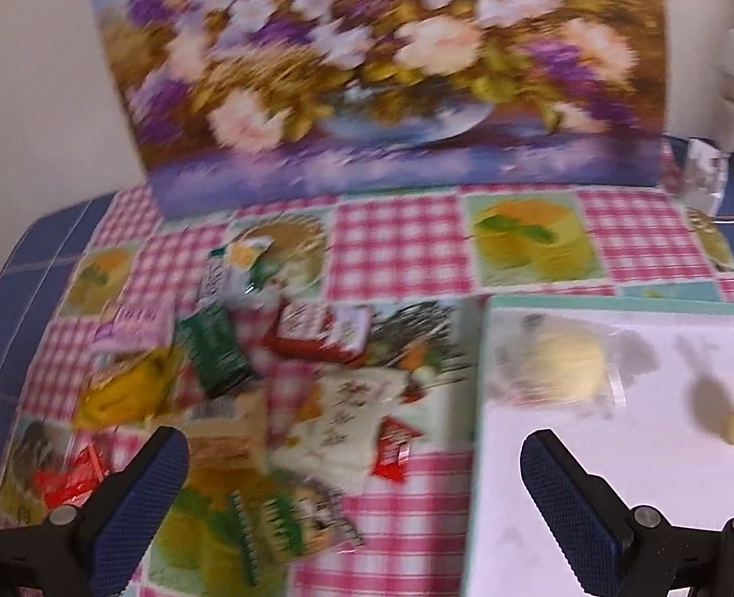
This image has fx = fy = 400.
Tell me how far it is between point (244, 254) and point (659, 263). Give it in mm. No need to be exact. Around 391 mm.
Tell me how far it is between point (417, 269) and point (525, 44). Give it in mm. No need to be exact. Around 241 mm.
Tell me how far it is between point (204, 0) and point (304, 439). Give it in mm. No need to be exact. Around 412 mm.
